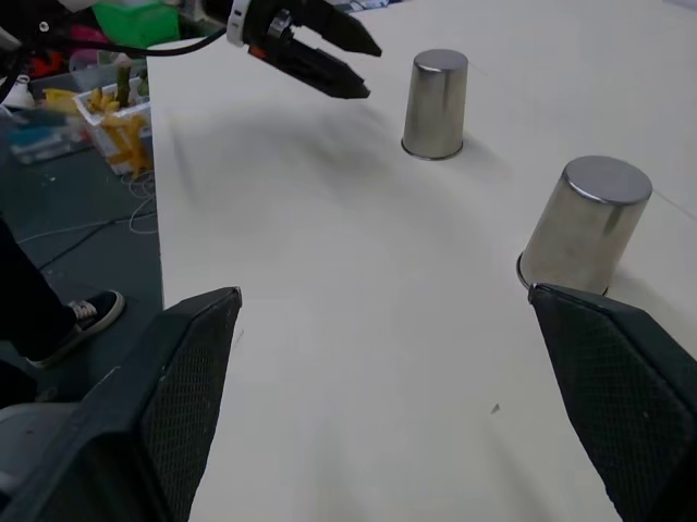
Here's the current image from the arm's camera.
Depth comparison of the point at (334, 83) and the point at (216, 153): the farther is the point at (216, 153).
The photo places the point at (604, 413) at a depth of 0.07 m.
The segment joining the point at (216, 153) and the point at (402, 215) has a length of 0.19 m.
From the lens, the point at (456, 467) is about 0.20 m away.
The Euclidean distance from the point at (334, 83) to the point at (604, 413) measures 0.29 m.
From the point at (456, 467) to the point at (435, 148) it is 0.27 m.
